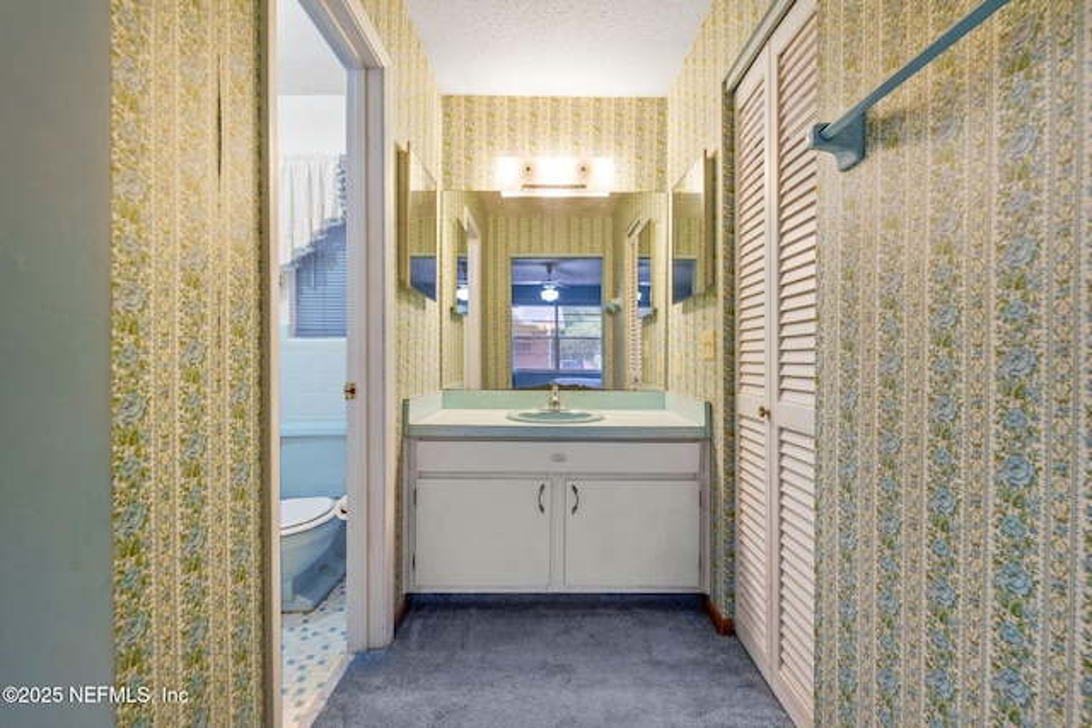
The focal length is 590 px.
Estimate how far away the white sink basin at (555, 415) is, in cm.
248.6
